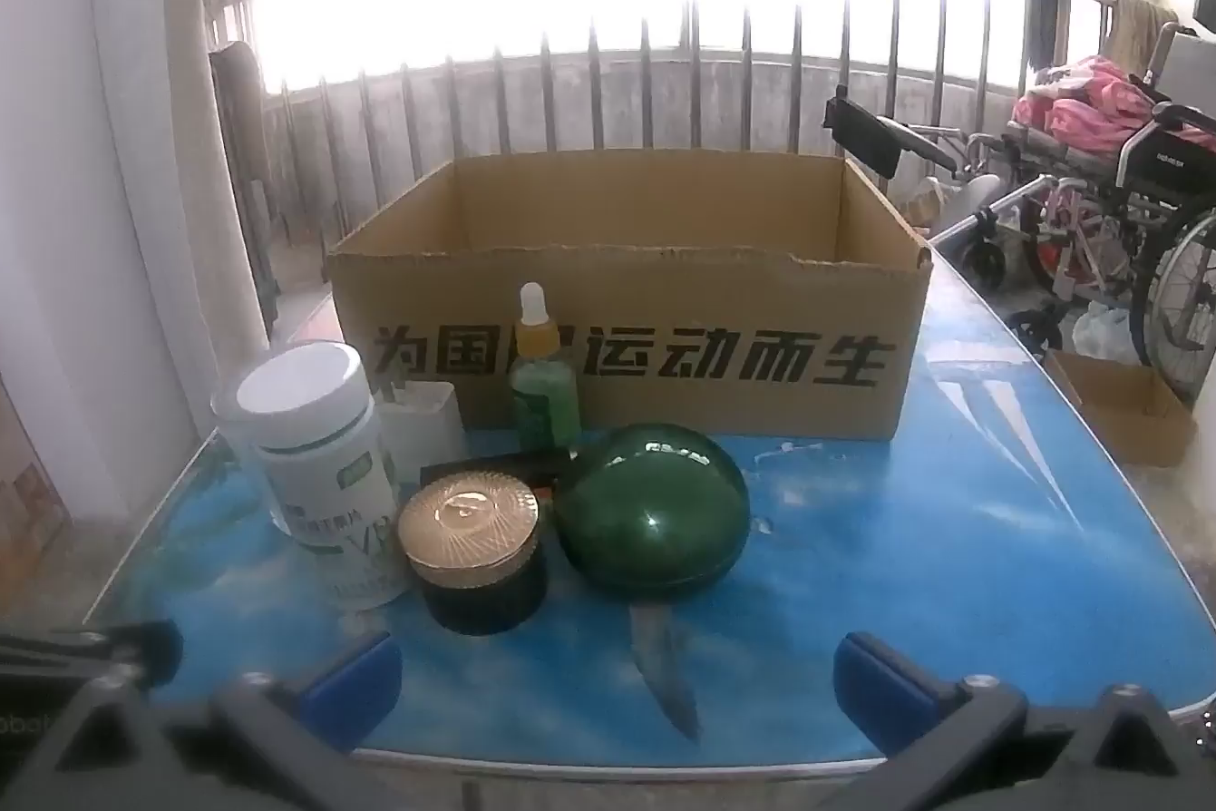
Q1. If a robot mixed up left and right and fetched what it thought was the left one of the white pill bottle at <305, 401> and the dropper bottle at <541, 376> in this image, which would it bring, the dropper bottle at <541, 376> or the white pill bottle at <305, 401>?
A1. the dropper bottle

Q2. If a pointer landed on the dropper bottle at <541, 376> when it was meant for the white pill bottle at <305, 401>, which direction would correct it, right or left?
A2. left

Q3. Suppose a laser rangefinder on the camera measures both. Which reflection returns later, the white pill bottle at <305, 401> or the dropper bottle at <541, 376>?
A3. the dropper bottle

